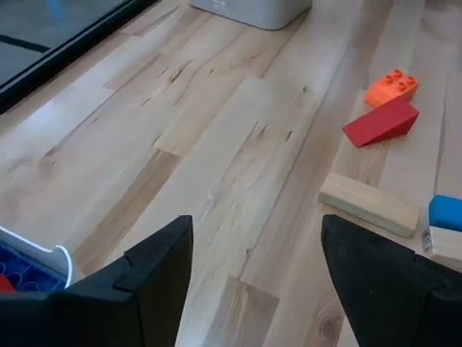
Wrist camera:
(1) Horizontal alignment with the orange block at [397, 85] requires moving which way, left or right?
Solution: right
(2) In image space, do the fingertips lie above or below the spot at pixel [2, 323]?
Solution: above
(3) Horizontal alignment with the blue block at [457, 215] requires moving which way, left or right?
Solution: right
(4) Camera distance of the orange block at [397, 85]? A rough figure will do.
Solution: 324mm
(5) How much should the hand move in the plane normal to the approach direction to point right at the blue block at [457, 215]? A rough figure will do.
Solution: right by 165mm, down by 54mm
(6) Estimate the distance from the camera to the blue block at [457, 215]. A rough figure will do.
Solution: 237mm
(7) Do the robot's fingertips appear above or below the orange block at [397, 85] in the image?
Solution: below
